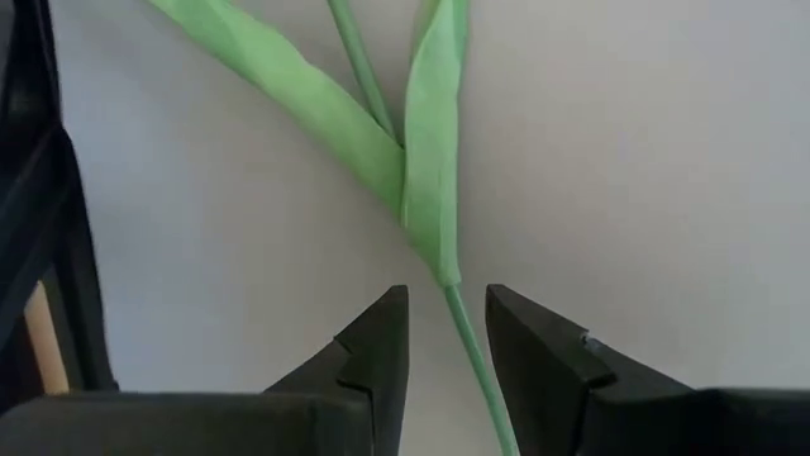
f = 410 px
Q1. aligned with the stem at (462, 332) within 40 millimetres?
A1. yes

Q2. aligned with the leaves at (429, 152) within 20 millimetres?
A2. no

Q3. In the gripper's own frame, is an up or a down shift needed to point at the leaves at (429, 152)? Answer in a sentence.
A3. In the gripper's own frame, the vertical direction toward the leaves at (429, 152) is up.

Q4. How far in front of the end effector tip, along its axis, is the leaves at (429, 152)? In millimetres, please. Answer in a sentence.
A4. The leaves at (429, 152) lies ahead of the gripper tips, along the gripper axis, by 7 millimetres.

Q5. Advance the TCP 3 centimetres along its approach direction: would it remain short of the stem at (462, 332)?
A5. no

